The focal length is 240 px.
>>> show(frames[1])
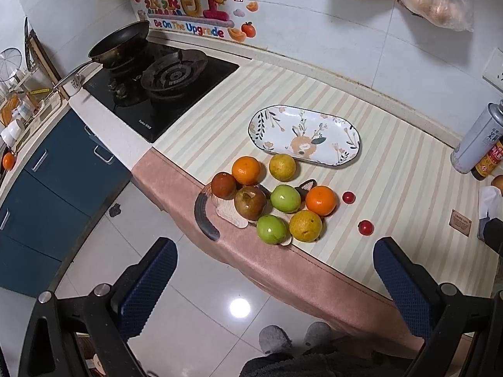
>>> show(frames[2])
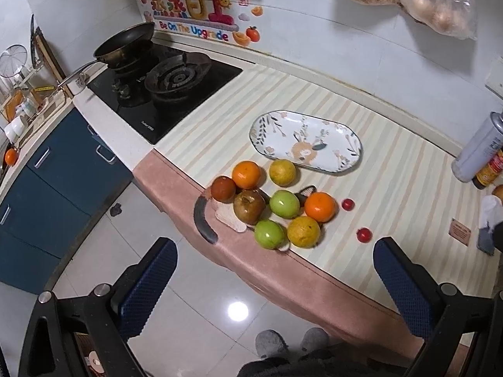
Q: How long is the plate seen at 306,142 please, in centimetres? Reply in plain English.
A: At full length, the plate seen at 306,142 measures close to 28.8cm.
